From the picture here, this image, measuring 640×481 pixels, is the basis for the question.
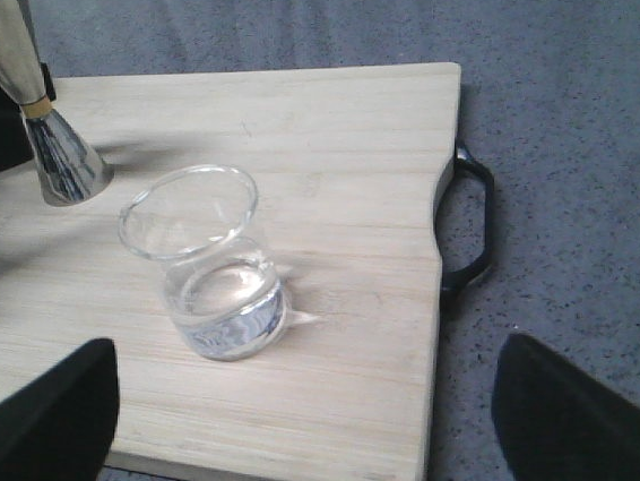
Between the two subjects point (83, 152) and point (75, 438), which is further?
point (83, 152)

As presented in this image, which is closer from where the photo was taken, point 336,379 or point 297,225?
point 336,379

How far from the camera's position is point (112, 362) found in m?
0.105

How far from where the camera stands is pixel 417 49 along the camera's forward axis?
420 mm

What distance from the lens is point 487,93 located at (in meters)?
0.359

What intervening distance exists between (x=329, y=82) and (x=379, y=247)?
162 mm

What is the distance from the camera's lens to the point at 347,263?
0.242m

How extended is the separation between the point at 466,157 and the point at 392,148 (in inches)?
1.52

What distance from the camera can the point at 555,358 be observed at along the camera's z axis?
10.2 centimetres

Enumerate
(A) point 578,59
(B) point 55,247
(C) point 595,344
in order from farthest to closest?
1. (A) point 578,59
2. (B) point 55,247
3. (C) point 595,344

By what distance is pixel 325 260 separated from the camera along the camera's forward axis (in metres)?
0.245

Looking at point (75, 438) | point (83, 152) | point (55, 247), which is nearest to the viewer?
point (75, 438)

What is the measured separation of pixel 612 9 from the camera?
41.5 centimetres

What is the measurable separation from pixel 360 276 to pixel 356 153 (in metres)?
0.091

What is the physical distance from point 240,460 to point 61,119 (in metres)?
0.209

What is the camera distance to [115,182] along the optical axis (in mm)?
322

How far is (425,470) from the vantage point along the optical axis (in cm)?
17.7

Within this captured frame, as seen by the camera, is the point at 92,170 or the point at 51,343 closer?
the point at 51,343

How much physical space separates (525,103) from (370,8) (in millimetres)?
211

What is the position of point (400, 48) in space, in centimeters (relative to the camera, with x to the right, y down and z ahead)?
(6.3, -14.9, 42.6)

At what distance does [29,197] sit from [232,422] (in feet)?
0.683

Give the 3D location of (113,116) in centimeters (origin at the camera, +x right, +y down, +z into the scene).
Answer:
(-14.3, -8.6, 38.3)

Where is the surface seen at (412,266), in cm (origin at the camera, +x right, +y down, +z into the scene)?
(3.9, 1.1, 23.4)
